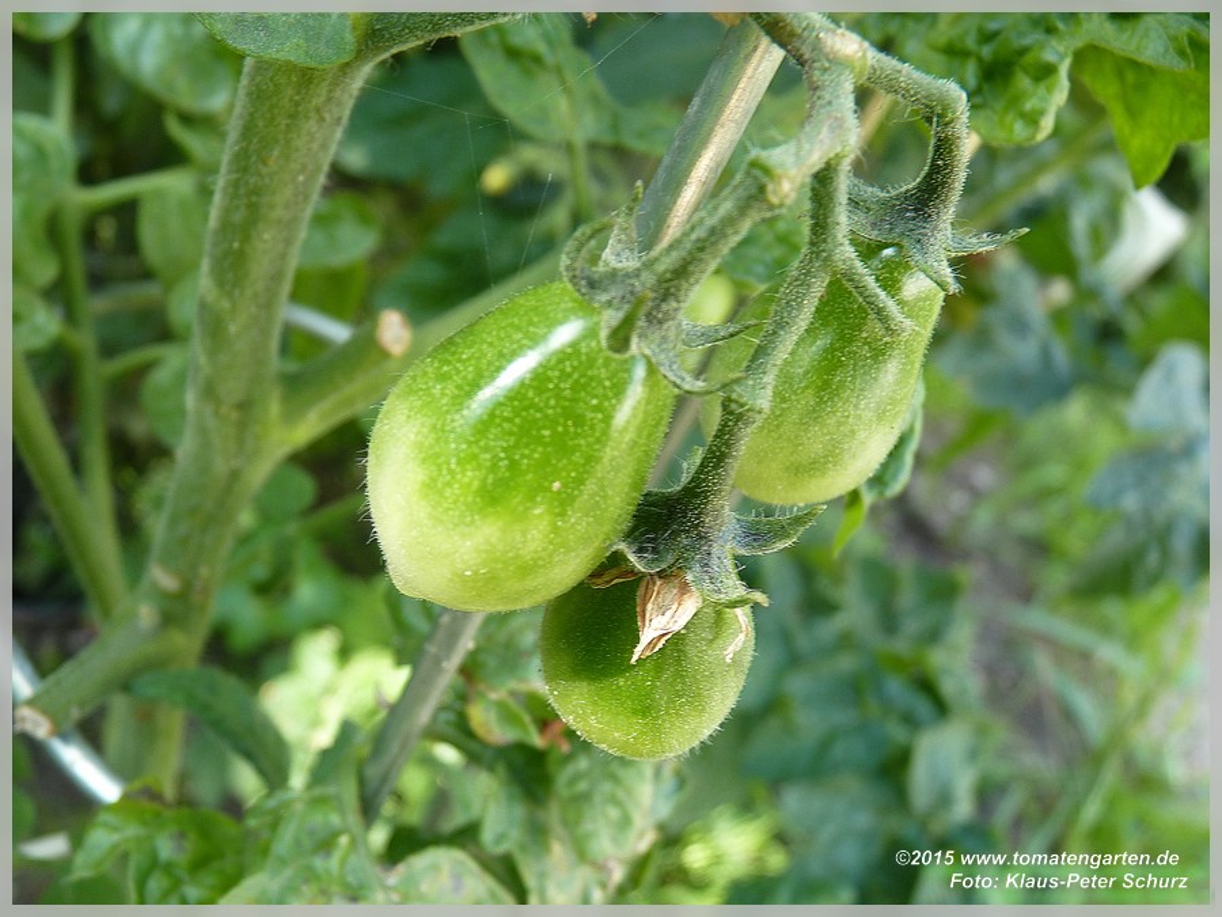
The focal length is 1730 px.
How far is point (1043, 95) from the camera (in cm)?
24.4
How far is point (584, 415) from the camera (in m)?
0.19
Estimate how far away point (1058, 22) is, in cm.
24.7
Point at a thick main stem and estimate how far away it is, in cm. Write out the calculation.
Pixel: (221, 393)
Edges: (118, 762), (308, 72)
Size in pixels = √((308 − 118)² + (762 − 72)²) = 716 px
Actual size ≈ 10.5 cm
Distance = focal length × actual size ÷ size in pixels = 1730 × 10.5 ÷ 716 = 25.4 cm
